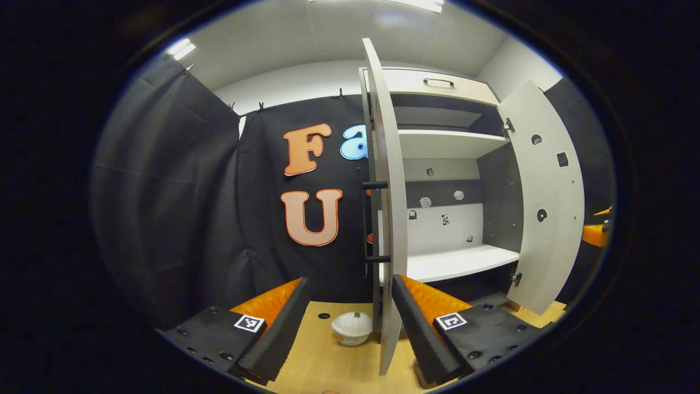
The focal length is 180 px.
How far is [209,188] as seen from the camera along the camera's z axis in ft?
2.38

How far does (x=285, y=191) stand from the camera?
0.97m

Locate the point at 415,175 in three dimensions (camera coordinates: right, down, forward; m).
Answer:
(0.290, -0.114, 0.722)

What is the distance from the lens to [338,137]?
37.78 inches

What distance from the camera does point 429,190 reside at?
0.72 metres

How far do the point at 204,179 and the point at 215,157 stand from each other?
0.18 meters

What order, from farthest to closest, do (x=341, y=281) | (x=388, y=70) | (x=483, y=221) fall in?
(x=341, y=281) → (x=483, y=221) → (x=388, y=70)

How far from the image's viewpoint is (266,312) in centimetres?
7.7

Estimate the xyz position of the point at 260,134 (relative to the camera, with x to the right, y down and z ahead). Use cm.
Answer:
(-61.9, -50.8, 102.9)

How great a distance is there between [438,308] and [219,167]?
45.29 inches

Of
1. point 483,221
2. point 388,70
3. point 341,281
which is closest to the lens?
point 388,70

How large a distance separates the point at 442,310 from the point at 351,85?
148.7cm

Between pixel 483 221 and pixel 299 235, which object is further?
pixel 299 235

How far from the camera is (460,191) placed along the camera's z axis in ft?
2.31

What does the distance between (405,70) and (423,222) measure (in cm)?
69.6

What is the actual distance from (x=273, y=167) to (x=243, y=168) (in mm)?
227

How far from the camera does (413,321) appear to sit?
74 mm

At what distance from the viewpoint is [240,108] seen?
1.13 metres

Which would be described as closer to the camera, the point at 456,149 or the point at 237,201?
the point at 456,149

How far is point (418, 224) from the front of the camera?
0.71 meters

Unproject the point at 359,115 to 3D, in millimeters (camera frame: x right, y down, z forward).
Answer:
(58, -589, 982)

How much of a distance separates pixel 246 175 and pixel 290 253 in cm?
62.4

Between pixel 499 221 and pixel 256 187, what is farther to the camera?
pixel 256 187
